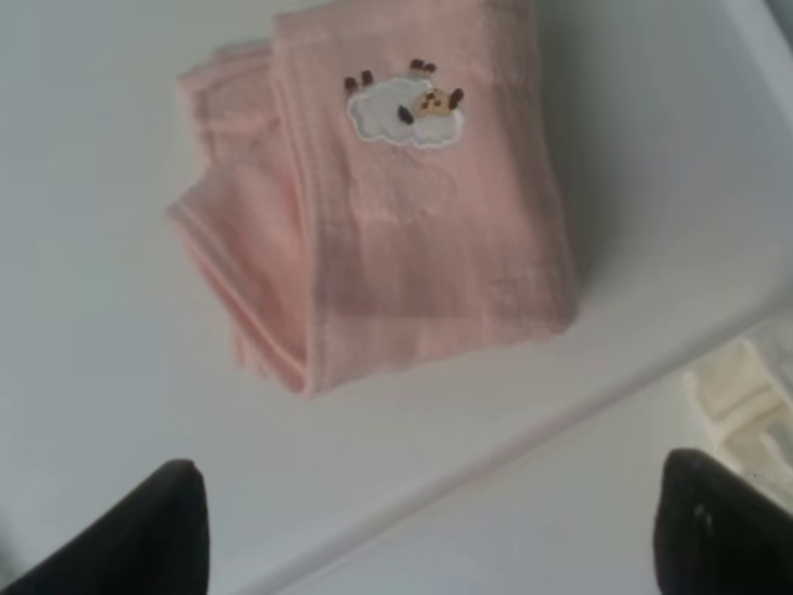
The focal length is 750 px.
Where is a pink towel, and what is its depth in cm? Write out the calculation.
Location: (369, 223)
Edges: (173, 221), (548, 162)
Apparent span = √((548 − 173)² + (221 − 162)²) = 380 px
Real span ≈ 12.7 cm
Depth = focal length × real span ÷ apparent span = 750 × 12.7 ÷ 380 = 25.1 cm
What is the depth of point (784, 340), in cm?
30.7
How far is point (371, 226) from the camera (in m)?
0.244
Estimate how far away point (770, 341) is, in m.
0.307
